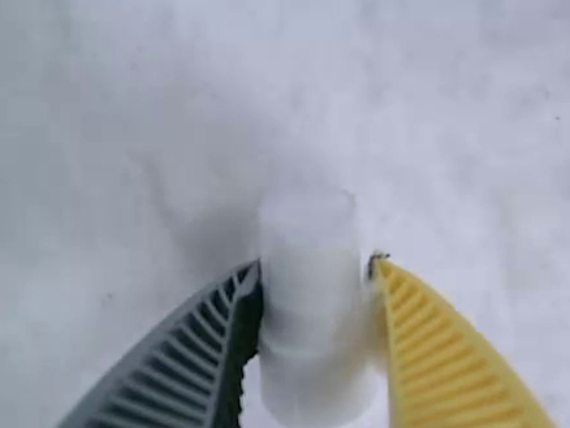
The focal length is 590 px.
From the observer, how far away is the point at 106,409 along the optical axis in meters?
0.091

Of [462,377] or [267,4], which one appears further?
[267,4]

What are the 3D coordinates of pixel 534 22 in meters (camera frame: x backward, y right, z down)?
(-0.139, 0.061, -0.047)

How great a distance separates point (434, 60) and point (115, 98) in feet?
0.269

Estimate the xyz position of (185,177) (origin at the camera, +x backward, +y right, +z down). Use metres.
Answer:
(-0.156, -0.026, -0.010)

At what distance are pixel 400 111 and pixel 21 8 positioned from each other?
10.0 cm

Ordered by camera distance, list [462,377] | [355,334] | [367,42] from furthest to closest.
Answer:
[367,42]
[355,334]
[462,377]

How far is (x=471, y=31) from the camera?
0.141 m

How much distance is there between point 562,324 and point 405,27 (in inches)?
3.44

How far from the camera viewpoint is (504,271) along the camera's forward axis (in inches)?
5.92

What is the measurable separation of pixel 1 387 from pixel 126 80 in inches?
3.65

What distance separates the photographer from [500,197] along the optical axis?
0.483ft

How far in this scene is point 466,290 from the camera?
0.500ft

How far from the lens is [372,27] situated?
0.144 m

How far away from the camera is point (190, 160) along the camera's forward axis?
15.5 cm

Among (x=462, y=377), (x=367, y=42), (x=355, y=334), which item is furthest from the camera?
(x=367, y=42)

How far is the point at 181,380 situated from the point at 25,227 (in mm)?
87

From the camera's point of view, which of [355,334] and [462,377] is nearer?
[462,377]

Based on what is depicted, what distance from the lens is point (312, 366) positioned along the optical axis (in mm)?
119

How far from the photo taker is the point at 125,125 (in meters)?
0.155

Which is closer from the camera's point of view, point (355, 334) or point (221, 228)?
point (355, 334)

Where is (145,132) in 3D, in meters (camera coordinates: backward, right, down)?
(-0.155, -0.036, -0.021)

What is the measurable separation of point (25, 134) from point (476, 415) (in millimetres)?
131
